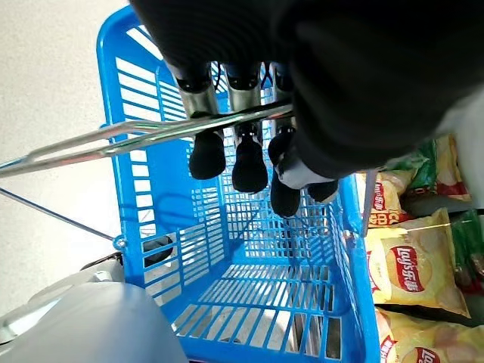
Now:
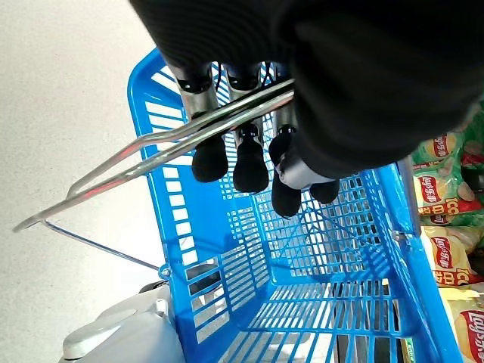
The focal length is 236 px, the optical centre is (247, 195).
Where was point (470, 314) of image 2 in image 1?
[398, 249]
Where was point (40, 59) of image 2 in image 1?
out of view
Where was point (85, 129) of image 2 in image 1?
out of view
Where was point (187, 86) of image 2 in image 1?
on the gripper
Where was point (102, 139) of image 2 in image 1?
out of view
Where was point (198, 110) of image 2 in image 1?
on the gripper
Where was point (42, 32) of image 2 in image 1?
out of view
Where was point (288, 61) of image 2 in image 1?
on the gripper
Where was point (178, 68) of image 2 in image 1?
on the gripper
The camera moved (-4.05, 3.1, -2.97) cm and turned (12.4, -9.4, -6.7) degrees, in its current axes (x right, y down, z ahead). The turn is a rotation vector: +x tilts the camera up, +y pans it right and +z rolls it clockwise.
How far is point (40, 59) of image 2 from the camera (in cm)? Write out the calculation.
Same point in image 1: out of view, so can't triangulate
Depth by eye: about 78.0 cm
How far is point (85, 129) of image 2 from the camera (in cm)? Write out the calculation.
Same point in image 1: out of view, so can't triangulate
Depth by eye: about 75.9 cm
